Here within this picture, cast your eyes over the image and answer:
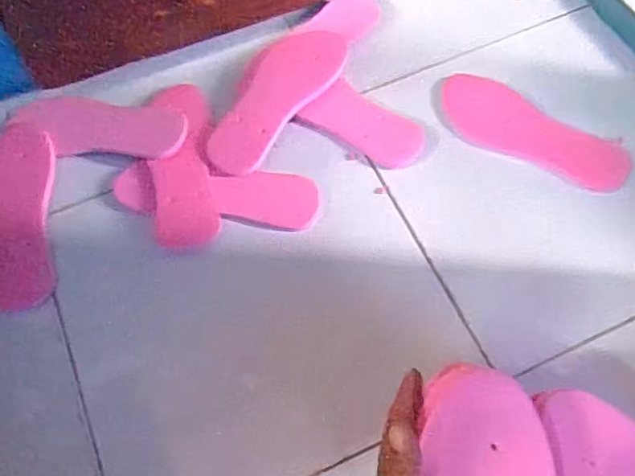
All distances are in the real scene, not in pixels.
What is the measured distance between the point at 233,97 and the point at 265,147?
80mm

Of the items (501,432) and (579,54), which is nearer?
(501,432)

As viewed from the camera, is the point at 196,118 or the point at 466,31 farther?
the point at 466,31

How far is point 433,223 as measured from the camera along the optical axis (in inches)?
26.29

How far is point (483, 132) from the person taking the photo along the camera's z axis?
28.43 inches

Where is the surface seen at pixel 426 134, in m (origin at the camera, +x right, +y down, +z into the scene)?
(0.136, -0.129, 0.715)

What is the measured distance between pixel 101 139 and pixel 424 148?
39.9 centimetres

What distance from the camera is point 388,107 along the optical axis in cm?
73.5

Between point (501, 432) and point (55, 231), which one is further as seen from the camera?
point (55, 231)

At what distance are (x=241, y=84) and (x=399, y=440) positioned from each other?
1.691 ft

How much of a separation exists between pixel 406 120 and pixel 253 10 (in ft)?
0.895

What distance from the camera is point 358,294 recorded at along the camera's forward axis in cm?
64.9

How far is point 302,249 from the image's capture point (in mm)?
669

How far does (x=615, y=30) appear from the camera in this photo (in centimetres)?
76.6

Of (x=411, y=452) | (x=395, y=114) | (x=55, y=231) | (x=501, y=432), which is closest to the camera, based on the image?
(x=411, y=452)

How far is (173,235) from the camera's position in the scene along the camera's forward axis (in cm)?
65.0

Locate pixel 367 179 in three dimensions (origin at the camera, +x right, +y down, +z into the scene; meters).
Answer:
(0.061, -0.071, 0.697)

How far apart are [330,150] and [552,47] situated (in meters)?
0.362

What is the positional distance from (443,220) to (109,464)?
0.442 meters

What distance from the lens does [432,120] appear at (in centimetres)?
72.6

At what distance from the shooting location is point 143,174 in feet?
2.251

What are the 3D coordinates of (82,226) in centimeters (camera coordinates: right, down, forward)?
(-27.2, -1.3, 66.1)

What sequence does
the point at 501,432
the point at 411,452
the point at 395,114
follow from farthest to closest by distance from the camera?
the point at 395,114 > the point at 501,432 > the point at 411,452
